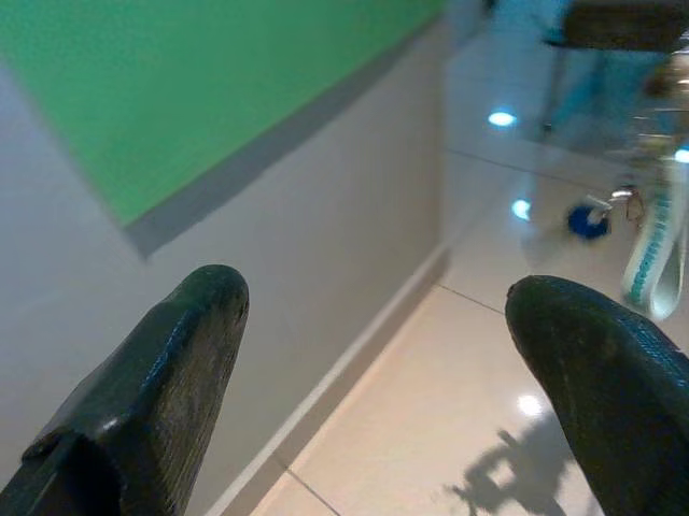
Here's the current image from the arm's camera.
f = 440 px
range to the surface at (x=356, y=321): 860 millimeters
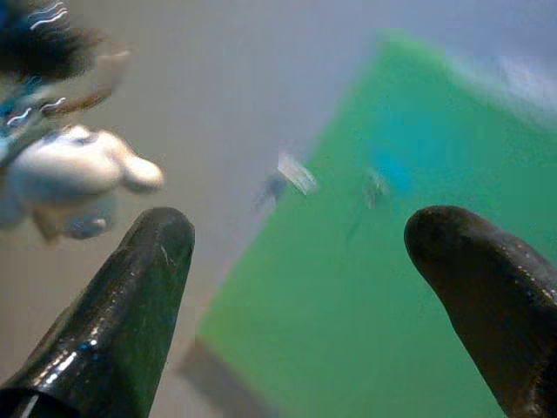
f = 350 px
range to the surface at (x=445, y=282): 87 millimeters
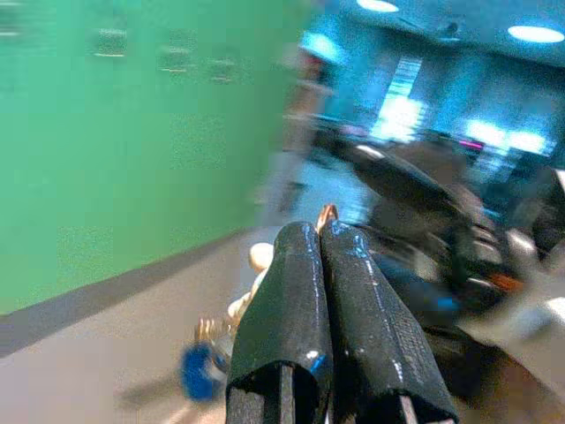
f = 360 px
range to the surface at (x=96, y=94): 370 millimeters
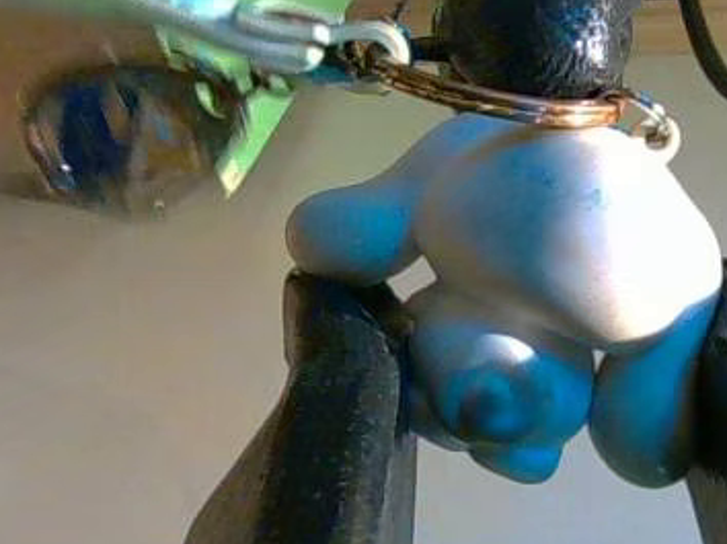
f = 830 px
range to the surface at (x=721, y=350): 76 millimeters
